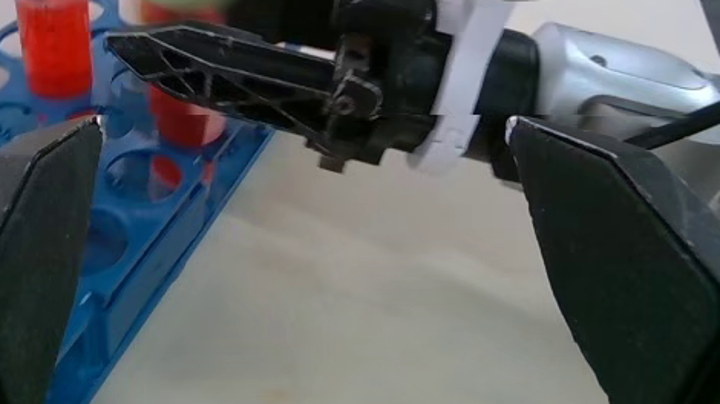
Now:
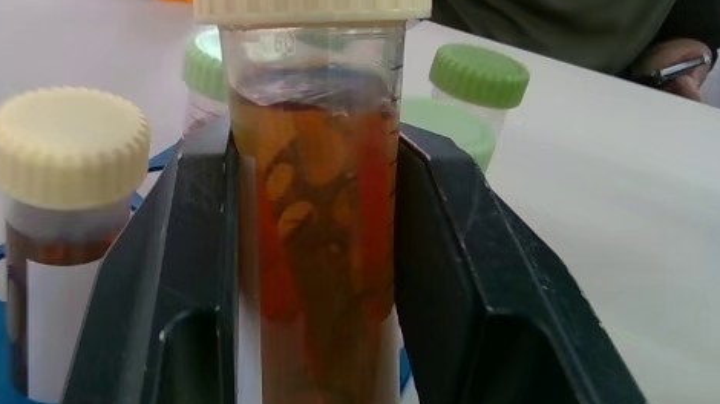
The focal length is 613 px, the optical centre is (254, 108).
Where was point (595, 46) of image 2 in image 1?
out of view
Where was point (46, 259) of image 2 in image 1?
out of view
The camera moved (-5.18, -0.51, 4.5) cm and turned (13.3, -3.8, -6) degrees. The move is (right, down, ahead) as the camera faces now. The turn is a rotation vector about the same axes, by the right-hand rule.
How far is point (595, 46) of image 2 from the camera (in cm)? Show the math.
Match in image 1: out of view, so can't triangulate
Depth ≈ 91.6 cm
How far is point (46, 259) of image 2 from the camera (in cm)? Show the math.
Match in image 1: out of view, so can't triangulate
Depth ≈ 13.5 cm
